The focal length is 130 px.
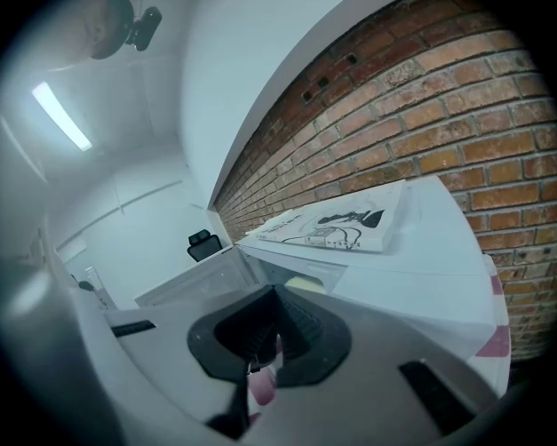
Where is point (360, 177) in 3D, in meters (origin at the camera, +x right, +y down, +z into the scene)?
(0.258, -0.143, 0.375)

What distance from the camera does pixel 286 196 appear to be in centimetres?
69.3

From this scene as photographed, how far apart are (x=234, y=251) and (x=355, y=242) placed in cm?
33.8

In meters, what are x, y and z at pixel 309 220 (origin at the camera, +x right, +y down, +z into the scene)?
(0.052, -0.004, 0.220)

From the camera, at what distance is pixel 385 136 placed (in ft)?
0.869

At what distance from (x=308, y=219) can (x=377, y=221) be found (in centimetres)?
12.3

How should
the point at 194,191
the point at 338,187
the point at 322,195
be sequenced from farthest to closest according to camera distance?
the point at 194,191
the point at 322,195
the point at 338,187

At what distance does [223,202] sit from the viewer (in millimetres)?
1679

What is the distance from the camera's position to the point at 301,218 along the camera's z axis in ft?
0.873

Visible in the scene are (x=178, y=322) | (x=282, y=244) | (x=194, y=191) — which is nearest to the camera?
(x=282, y=244)

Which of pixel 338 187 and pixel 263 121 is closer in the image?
pixel 338 187

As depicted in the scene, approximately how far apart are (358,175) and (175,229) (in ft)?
8.724

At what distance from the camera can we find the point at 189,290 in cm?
31.1

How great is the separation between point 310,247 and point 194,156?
1.834 m

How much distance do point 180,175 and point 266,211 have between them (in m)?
2.221

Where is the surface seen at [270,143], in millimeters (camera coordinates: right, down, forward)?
(-39, -392, 603)

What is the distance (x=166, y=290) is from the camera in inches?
11.05

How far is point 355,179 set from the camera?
39.1cm

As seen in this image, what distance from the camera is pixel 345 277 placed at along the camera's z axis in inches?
3.52

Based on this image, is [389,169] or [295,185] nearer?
[389,169]

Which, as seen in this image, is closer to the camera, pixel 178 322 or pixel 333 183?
pixel 178 322

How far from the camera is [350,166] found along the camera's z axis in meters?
0.385

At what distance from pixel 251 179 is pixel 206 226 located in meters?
1.872
